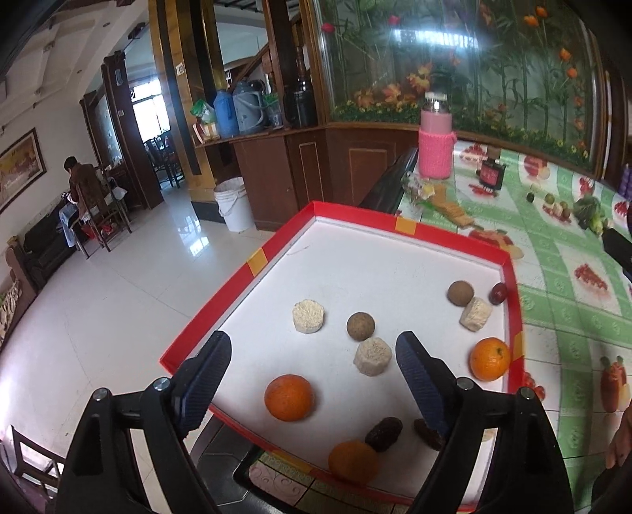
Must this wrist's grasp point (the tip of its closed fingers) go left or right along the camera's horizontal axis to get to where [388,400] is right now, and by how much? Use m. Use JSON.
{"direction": "right", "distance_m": 0.054}

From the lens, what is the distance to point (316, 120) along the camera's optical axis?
1260 mm

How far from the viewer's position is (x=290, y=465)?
0.106 m

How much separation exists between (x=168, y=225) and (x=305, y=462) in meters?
2.697

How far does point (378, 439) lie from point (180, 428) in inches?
4.62

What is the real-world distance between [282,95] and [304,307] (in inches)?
58.08

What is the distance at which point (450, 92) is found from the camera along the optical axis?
89.6 cm

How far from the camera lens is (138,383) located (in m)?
0.922

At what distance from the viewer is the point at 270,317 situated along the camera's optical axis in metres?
0.215

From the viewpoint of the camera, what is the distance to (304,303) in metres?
0.201

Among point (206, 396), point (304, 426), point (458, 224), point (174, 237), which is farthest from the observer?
point (174, 237)

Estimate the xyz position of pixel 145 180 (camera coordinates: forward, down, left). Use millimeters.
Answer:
(2645, -1212, 2343)

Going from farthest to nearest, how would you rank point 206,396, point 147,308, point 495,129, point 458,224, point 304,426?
point 147,308 > point 495,129 > point 458,224 > point 304,426 > point 206,396

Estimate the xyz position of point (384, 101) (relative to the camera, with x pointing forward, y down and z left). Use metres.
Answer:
(1.068, -0.905, -0.388)

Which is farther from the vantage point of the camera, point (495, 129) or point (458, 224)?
point (495, 129)

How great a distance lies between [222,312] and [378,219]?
20.4 cm

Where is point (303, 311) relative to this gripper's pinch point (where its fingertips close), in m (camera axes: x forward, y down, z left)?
(0.066, 0.001, 0.008)

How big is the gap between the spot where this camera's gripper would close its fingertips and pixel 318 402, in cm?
6.5

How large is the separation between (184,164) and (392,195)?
2.094 meters

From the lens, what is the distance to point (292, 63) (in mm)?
1142

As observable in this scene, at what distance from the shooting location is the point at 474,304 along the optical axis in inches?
6.80

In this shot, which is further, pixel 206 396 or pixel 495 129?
pixel 495 129

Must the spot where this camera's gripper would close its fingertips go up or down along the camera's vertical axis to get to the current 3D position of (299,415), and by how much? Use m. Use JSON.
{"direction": "down", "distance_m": 0.057}

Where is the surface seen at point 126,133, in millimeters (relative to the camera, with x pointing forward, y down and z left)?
(2123, -1773, 2469)

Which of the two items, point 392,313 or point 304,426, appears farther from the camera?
point 392,313

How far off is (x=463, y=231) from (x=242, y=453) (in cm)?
36.9

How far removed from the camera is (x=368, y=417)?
0.142 m
